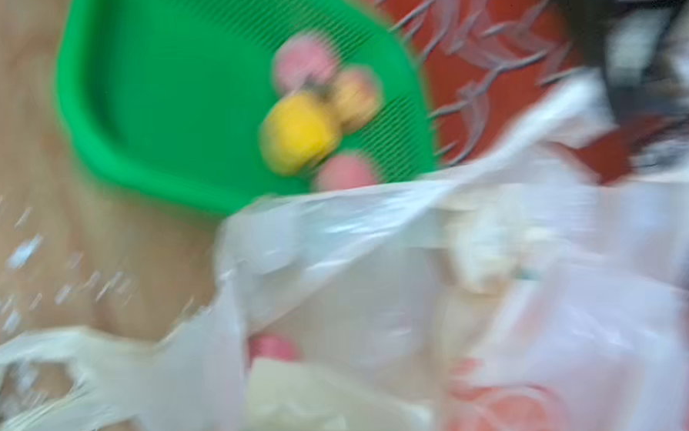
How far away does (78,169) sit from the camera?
0.388 metres

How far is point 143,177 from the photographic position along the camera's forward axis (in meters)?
0.324

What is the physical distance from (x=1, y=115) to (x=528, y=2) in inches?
21.64

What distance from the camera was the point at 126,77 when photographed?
43.8cm

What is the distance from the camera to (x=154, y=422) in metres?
0.367

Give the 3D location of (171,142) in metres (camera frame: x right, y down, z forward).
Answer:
(-0.156, -0.061, 0.448)

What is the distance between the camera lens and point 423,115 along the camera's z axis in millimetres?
579

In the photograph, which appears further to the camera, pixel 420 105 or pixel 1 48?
pixel 420 105

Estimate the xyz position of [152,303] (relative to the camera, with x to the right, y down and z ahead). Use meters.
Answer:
(-0.151, 0.063, 0.397)

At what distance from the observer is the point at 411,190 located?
0.816ft

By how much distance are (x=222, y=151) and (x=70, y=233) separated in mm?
160

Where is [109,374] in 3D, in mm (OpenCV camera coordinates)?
(-166, 103, 357)

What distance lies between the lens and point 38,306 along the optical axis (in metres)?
0.341

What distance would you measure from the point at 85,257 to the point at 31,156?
8.0cm

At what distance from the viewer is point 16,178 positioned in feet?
1.165

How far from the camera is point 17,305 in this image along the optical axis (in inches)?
13.11

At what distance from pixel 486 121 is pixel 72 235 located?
0.494 meters

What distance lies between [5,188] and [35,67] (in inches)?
3.95

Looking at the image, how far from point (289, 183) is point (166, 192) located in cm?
20.7

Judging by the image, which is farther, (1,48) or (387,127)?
(387,127)
